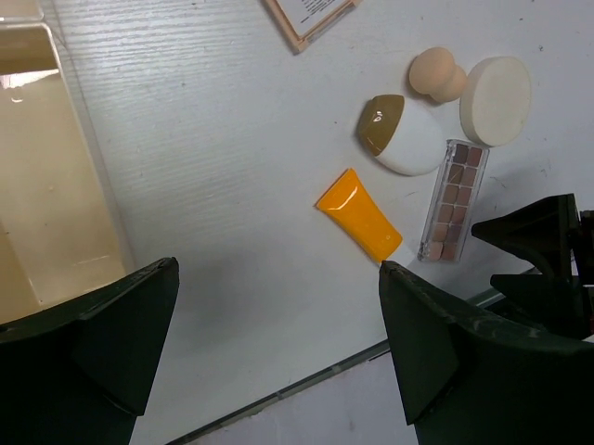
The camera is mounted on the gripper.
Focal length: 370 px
Coming at the palette from the side nearest the gripper: is that from the right or left in the image?
Answer: left
To shift a zoomed-in viewing window from the tube over to the palette, would the window move right or left?
Answer: right
